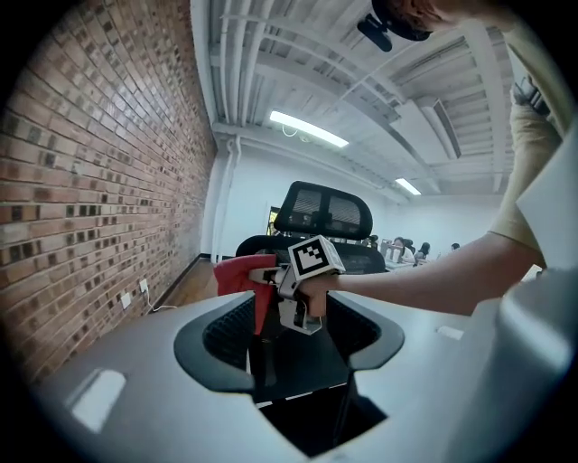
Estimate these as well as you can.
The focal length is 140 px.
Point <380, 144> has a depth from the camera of 217.4 cm.
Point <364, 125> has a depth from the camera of 184.0 cm.
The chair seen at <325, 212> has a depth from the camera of 45.7 cm.
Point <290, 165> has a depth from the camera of 293.4 cm.
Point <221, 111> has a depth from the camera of 181.7 cm.
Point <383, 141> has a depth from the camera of 206.6 cm.
